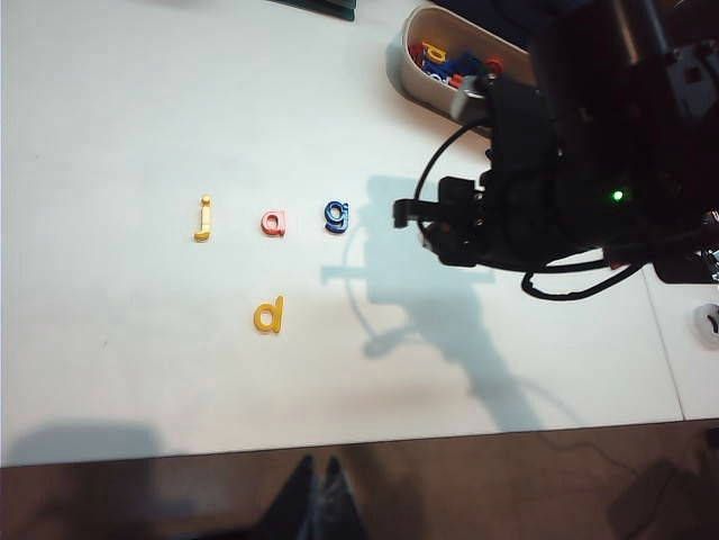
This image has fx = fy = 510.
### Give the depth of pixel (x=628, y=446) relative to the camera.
~1143 millimetres

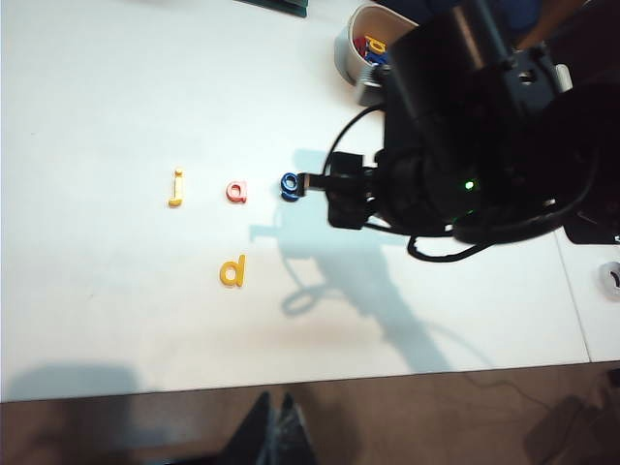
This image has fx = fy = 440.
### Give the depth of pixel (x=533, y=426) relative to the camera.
~1157 millimetres

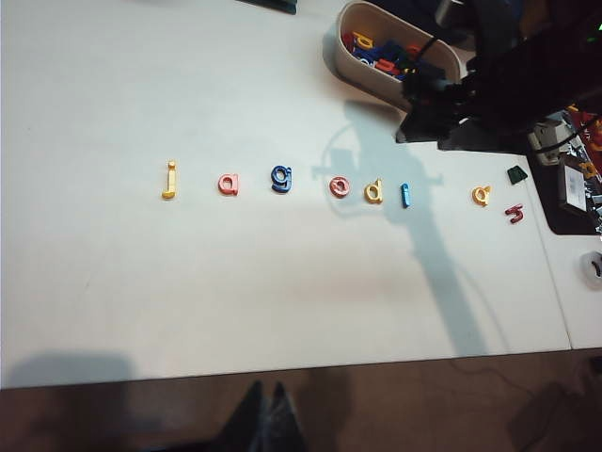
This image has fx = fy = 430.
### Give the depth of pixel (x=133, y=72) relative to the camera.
~479 millimetres

